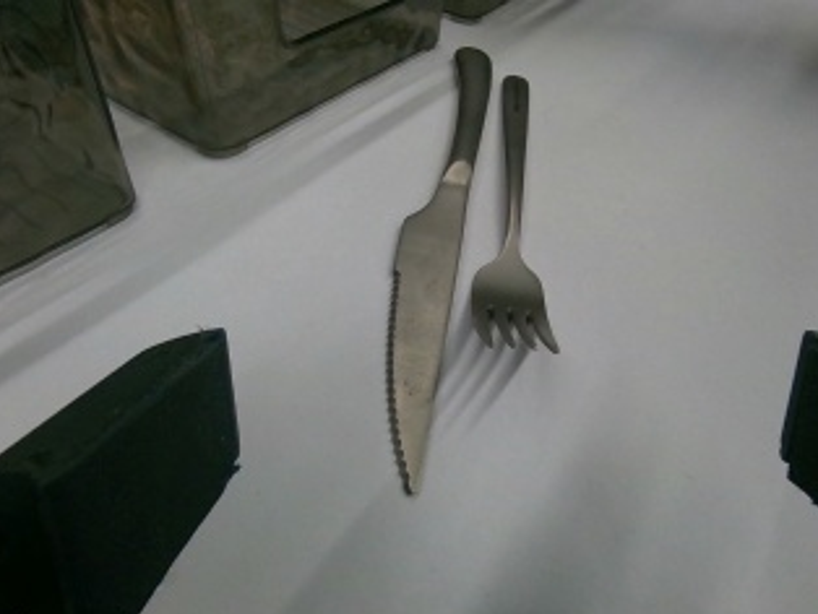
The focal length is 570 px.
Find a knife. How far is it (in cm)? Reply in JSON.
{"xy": [428, 243], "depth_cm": 18.9}
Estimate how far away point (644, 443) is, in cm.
15.4
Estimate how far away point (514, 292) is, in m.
0.180
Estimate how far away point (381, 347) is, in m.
0.163
